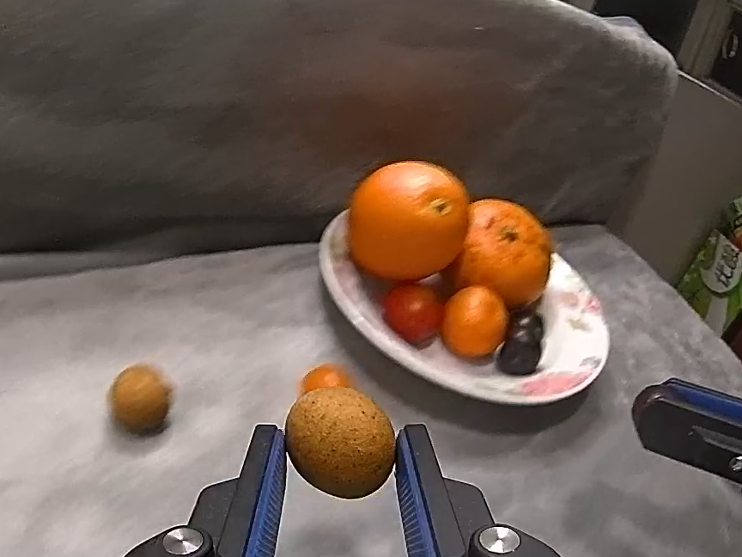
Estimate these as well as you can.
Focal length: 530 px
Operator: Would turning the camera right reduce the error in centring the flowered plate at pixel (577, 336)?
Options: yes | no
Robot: yes
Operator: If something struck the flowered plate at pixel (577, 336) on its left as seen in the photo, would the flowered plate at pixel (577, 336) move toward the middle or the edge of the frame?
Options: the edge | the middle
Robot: the edge
